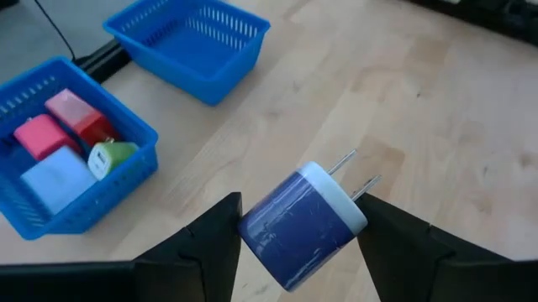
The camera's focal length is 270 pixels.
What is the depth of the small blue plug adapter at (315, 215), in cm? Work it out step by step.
Real span ≈ 2.7 cm
Opposite edges: (285, 180), (343, 247)
Span in the image = √((343 − 285)² + (247 − 180)²) = 89 px
Depth = focal length × real span / span in the image = 270 × 2.7 / 89 = 8.2 cm
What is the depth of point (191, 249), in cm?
6.2
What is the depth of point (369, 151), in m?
0.292
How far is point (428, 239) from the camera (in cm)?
6.6
